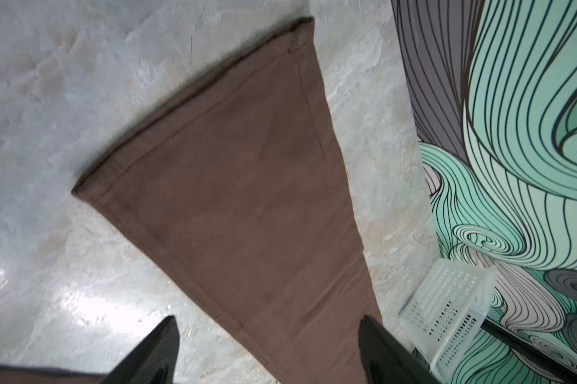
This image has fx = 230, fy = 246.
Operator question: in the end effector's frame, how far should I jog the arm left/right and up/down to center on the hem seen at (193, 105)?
left: 5.4 centimeters, up: 6.4 centimeters
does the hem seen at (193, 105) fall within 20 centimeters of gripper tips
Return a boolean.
true
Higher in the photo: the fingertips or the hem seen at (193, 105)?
the hem seen at (193, 105)
